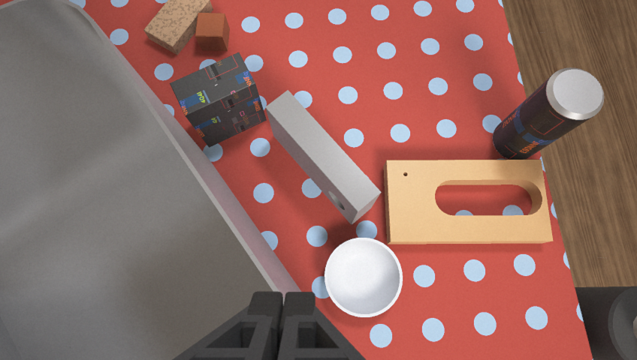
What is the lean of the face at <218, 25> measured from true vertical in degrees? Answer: 90
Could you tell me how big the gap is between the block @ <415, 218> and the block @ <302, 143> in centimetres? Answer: 1.7
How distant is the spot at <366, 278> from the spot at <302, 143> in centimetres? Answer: 16.9
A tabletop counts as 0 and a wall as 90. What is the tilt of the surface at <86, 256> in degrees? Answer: 0
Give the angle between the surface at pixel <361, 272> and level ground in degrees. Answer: 0
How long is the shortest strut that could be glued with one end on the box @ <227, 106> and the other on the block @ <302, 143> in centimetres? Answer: 2.1
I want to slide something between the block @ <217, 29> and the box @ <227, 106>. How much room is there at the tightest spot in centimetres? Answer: 7.0
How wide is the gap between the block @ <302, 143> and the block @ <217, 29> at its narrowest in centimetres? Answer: 12.9
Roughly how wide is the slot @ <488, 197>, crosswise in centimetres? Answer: 4.1
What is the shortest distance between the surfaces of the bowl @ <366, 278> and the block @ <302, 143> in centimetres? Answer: 1.9
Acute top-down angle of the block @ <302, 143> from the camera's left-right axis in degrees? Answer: 50
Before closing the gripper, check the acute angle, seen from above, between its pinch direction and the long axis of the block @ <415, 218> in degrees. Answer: 0
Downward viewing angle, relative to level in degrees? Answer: 75
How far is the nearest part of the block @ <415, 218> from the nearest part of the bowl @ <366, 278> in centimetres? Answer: 0.7
